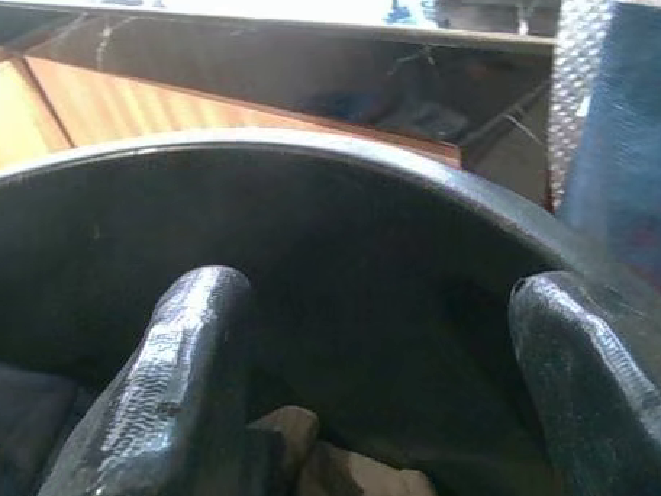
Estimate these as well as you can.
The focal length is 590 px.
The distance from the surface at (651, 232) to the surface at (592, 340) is 22.7 cm.
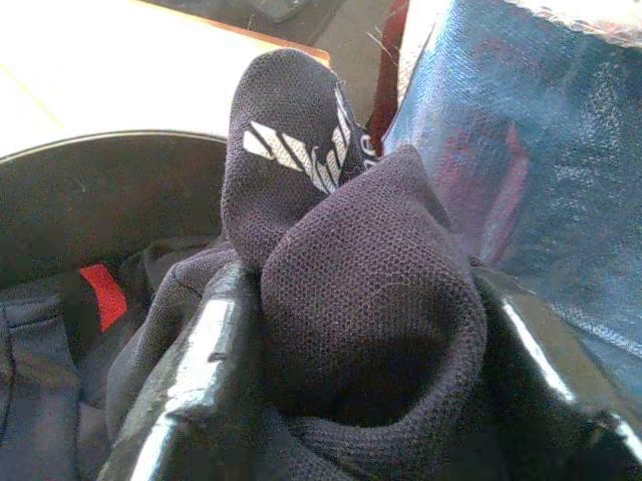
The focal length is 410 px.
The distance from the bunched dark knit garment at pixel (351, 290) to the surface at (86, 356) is 19.8 cm.
